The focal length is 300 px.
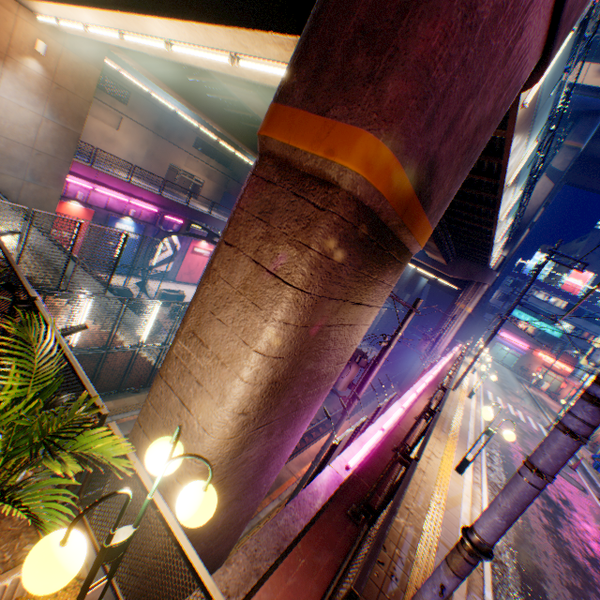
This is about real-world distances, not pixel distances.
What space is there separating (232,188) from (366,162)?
181ft

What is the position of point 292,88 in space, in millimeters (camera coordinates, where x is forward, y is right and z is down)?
(2986, -79, -2104)

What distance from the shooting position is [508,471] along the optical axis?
11.7m

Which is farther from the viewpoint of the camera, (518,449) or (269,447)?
(518,449)

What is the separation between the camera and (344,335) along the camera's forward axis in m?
4.55

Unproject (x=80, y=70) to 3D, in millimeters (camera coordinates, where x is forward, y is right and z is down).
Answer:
(13422, -9836, -10255)

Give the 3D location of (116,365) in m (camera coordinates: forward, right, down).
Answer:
(12.77, -7.80, 2.77)

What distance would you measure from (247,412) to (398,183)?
118 inches

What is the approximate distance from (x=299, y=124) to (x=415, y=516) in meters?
7.62

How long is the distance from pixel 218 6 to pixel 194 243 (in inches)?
952

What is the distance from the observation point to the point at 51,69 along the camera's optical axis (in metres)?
12.8

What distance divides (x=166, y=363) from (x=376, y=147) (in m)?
3.45

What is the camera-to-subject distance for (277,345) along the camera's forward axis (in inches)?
126

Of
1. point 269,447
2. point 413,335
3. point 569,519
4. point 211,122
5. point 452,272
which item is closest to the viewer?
point 269,447

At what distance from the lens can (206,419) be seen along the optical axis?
3.43 meters

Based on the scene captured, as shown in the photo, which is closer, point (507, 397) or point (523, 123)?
point (523, 123)

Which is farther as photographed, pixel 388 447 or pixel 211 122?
pixel 211 122

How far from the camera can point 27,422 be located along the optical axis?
2.11m

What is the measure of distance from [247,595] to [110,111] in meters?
46.1

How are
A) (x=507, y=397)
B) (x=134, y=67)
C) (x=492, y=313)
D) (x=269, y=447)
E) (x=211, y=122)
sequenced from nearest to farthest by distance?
1. (x=269, y=447)
2. (x=134, y=67)
3. (x=211, y=122)
4. (x=507, y=397)
5. (x=492, y=313)

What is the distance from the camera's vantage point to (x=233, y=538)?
614cm

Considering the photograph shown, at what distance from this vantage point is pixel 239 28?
4.74 metres

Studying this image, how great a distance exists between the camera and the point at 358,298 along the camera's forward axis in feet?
13.6
